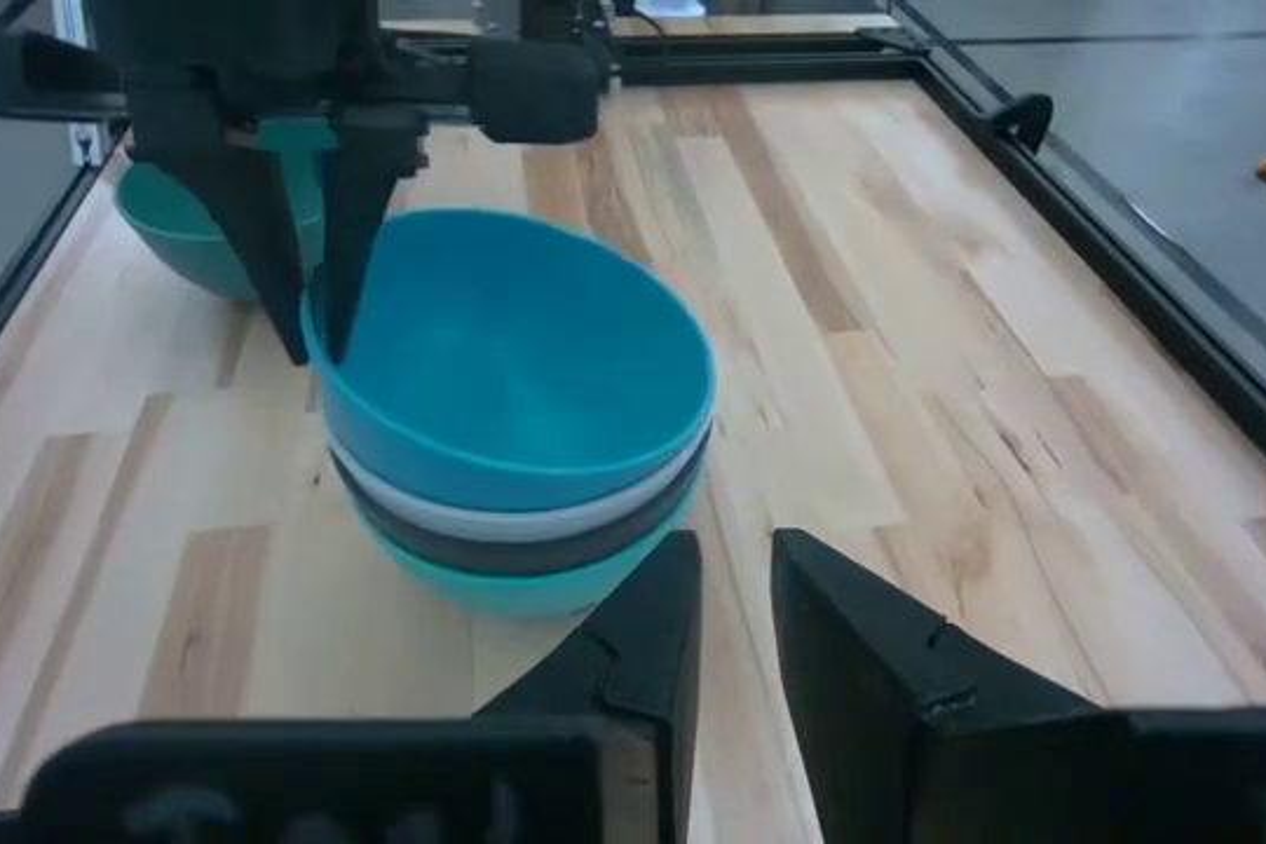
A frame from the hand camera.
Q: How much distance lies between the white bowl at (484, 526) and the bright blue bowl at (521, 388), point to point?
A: 10.5 cm
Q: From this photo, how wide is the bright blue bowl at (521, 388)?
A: 14.1 cm
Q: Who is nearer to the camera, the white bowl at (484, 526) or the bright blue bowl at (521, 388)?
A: the white bowl
